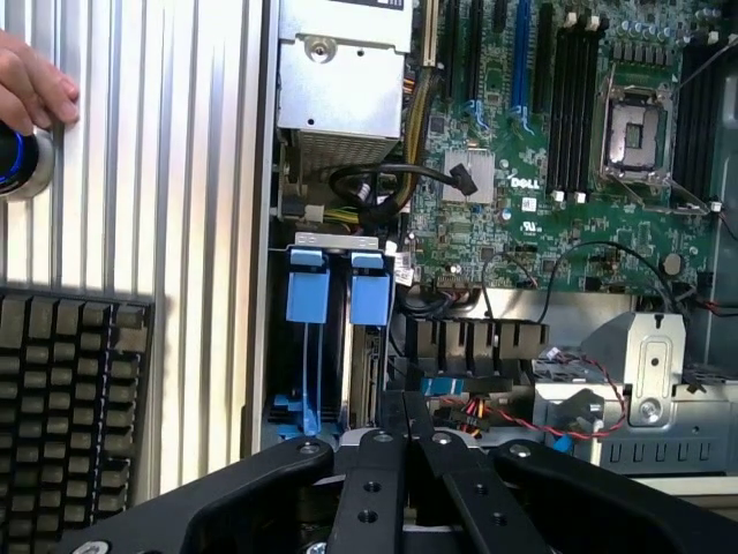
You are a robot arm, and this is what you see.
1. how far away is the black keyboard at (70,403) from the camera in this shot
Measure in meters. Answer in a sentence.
The z-distance from the camera to the black keyboard at (70,403) is 0.346 meters.
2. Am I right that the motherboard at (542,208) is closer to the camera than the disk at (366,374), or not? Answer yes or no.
No
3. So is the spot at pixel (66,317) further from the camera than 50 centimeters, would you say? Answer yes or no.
No
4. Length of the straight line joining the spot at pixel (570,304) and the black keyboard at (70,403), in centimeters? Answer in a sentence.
The vector from the spot at pixel (570,304) to the black keyboard at (70,403) has a length of 43.2 centimeters.
